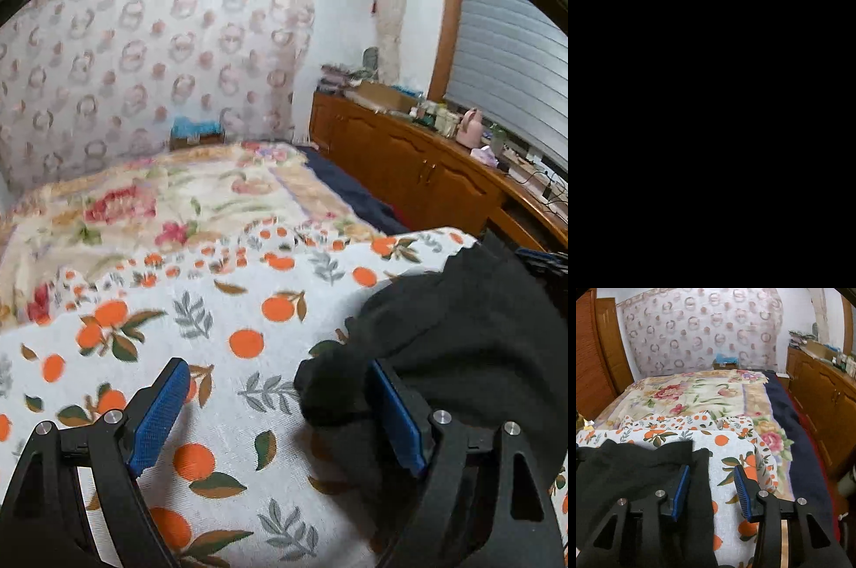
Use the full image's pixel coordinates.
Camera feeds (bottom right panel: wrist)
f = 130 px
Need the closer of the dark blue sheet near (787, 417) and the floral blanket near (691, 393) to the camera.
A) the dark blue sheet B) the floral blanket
A) the dark blue sheet
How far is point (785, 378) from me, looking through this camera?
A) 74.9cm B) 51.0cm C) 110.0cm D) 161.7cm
D) 161.7cm
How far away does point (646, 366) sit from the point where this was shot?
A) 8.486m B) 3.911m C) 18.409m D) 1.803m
D) 1.803m
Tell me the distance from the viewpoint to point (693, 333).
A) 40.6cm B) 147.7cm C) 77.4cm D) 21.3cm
B) 147.7cm
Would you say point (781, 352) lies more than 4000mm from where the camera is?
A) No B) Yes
A) No
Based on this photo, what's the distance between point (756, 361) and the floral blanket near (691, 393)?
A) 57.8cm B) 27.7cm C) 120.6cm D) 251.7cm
C) 120.6cm
